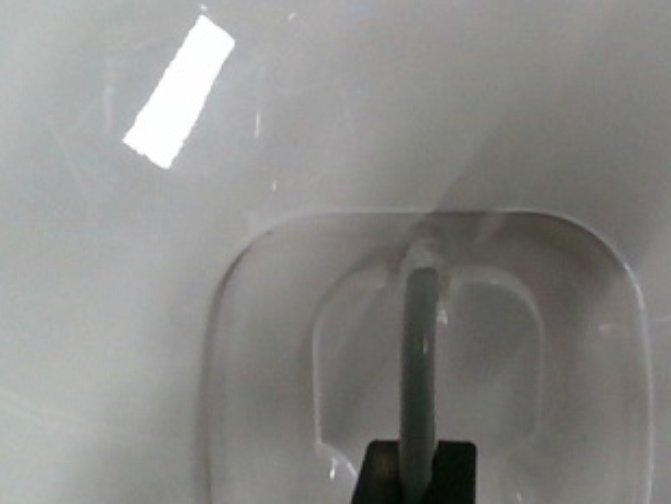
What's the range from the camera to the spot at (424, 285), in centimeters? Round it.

16

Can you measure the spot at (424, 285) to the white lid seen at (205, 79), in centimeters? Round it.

6

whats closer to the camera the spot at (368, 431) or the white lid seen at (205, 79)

white lid seen at (205, 79)

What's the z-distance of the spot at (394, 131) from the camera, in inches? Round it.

7

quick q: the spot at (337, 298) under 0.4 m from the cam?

yes

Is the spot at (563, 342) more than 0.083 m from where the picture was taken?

yes

